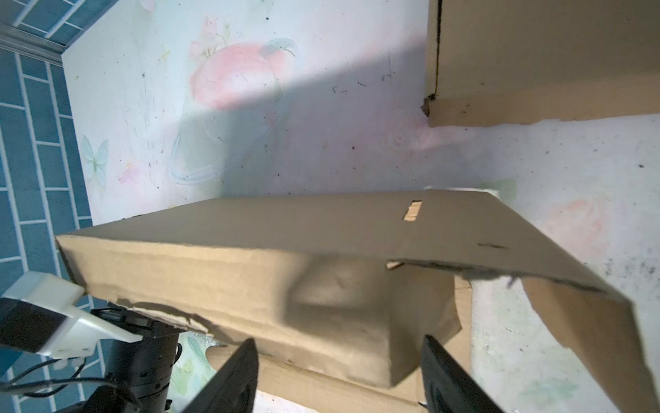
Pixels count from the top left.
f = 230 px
Along the camera's viewing axis, the point at (447,139) is 8.4 inches out.
The point at (358,165) has a depth from the camera of 9.9 inches.
Comparing the point at (514,179) and the point at (441,349), the smaller distance from the camera belongs to the point at (441,349).
For the point at (549,63) versus the point at (248,182), the deeper object is the point at (248,182).
From the point at (447,139) to the point at (441,349) it is 7.2 inches.
The point at (549,63) lies at a distance from the point at (514,179) of about 3.3 inches.
Measured point to point, the point at (67,113) and the point at (358,165) are 28.7 inches apart.
